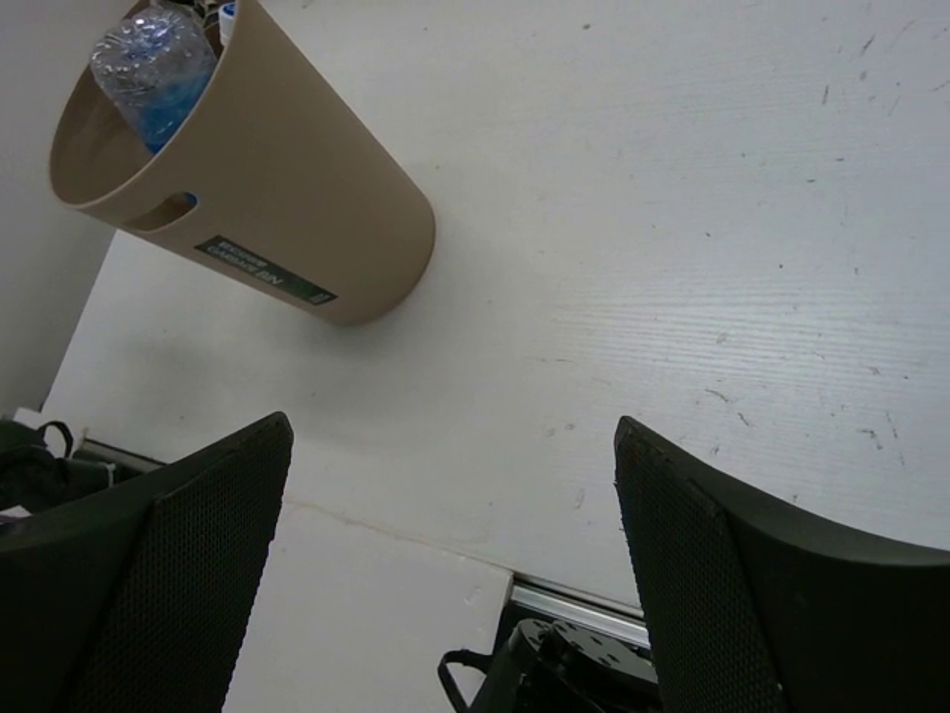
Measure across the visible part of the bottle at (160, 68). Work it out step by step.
True span ~ 6.3 cm
Opposite edges: (116, 105), (204, 34)
Apparent span = sqrt((204 - 116)**2 + (105 - 34)**2) = 113 px
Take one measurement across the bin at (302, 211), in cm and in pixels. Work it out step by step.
True span ~ 16.5 cm
Opposite edges: (209, 268), (303, 55)
Apparent span = sqrt((303 - 209)**2 + (268 - 55)**2) = 233 px
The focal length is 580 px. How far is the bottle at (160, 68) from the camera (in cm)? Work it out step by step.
Depth = focal length * true span / apparent span = 580 * 6.3 / 113 = 32.3 cm
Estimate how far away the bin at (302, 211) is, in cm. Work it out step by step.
Depth = focal length * true span / apparent span = 580 * 16.5 / 233 = 41.1 cm
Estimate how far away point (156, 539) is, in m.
0.088
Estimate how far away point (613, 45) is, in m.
0.512
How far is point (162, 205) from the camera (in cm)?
35.8
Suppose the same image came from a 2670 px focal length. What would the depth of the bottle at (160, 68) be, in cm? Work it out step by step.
Depth = focal length * true span / apparent span = 2670 * 6.3 / 113 = 148.9 cm
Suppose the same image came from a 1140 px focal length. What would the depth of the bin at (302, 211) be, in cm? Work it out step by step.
Depth = focal length * true span / apparent span = 1140 * 16.5 / 233 = 80.7 cm
